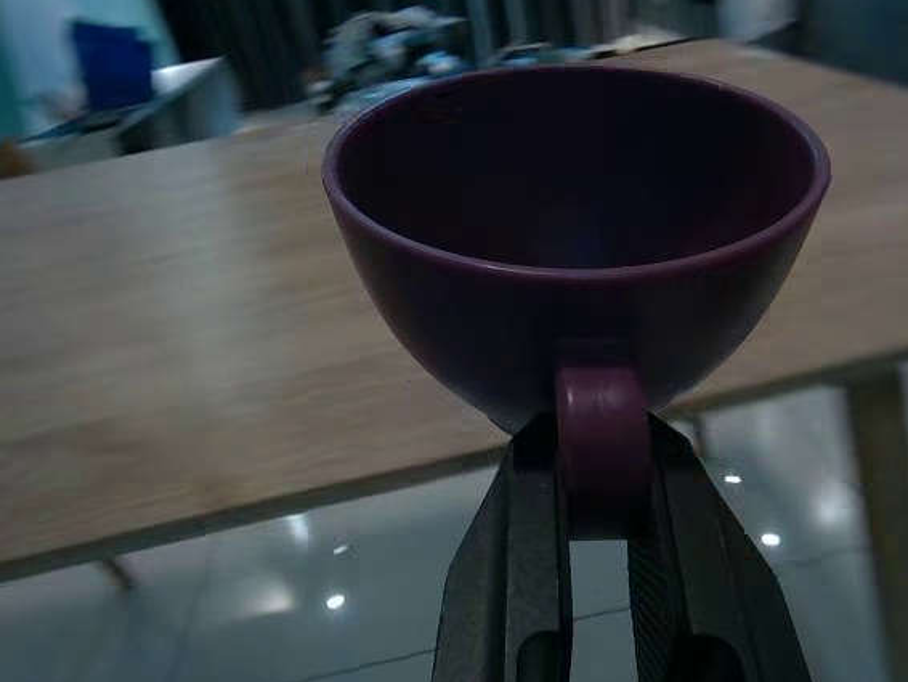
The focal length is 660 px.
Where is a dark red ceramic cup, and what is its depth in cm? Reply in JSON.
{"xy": [571, 235], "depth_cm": 17.1}
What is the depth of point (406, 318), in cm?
10.4
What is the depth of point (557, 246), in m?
0.173
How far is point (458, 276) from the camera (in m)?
0.088
